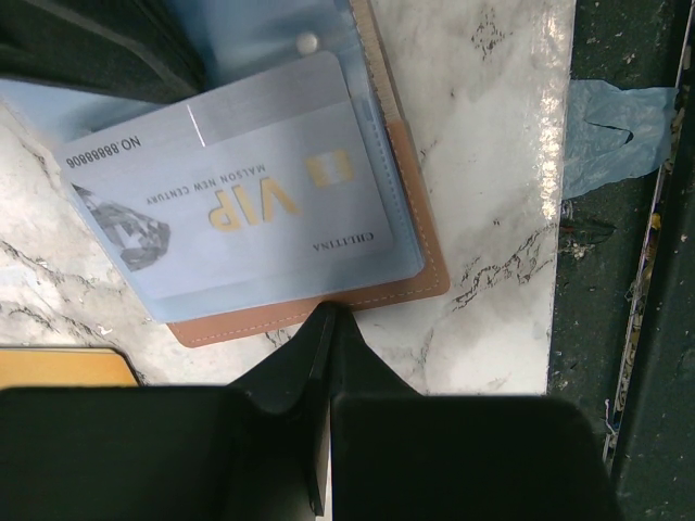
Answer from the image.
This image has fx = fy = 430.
What width must the gripper clear to close on the silvery-grey VIP card, in inches? Leave out the unit.
2.1
